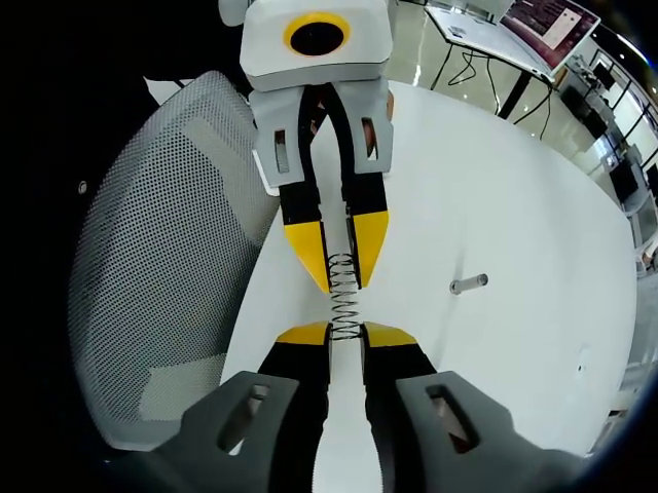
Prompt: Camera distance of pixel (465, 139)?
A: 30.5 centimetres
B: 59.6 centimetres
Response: A

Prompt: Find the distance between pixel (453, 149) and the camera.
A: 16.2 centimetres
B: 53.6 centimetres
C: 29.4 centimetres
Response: C

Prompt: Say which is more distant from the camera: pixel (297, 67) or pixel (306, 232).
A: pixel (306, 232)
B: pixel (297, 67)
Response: A

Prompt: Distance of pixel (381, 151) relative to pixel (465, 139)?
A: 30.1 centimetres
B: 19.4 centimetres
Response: A

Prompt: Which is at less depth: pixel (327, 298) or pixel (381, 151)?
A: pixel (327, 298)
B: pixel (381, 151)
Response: B

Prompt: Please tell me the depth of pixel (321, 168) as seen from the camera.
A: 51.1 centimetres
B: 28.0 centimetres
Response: B

